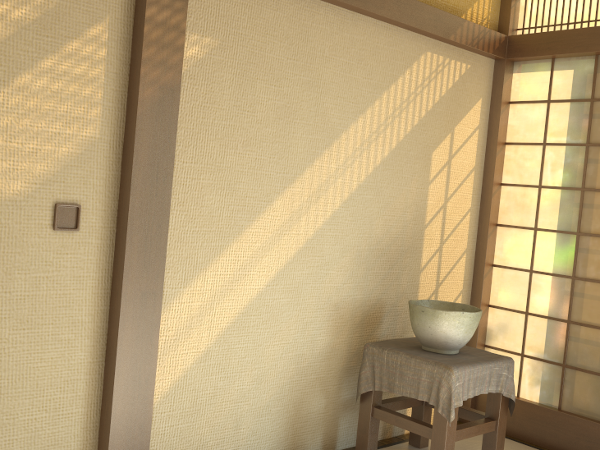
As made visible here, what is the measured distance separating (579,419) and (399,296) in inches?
46.8

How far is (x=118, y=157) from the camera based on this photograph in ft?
9.10

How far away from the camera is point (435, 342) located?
3.55 metres

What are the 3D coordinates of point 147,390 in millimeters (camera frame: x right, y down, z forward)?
(-607, 657, 2874)

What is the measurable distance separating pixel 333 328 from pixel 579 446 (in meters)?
1.57

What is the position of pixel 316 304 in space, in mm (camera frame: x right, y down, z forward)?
(80, 390, 3607)

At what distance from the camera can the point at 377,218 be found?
3864 millimetres

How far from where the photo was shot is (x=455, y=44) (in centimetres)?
415

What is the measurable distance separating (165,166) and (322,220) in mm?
1002

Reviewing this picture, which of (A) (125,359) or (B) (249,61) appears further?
(B) (249,61)

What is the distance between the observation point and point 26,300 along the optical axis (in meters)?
2.57

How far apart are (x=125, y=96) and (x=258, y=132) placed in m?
0.69

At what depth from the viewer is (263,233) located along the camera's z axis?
332cm

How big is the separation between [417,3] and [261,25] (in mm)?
1035

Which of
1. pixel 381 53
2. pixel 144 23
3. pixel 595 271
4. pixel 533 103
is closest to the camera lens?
pixel 144 23

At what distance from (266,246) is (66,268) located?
981 millimetres

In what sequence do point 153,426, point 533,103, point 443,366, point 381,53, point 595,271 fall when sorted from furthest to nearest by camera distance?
point 533,103 > point 595,271 > point 381,53 > point 443,366 > point 153,426

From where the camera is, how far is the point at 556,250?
427cm

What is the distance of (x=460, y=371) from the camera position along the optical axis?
3.33m

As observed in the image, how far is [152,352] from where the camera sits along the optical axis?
9.43 ft

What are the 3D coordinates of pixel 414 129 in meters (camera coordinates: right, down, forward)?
(0.62, -0.52, 4.01)

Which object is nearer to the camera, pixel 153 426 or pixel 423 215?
pixel 153 426

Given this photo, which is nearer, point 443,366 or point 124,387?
point 124,387
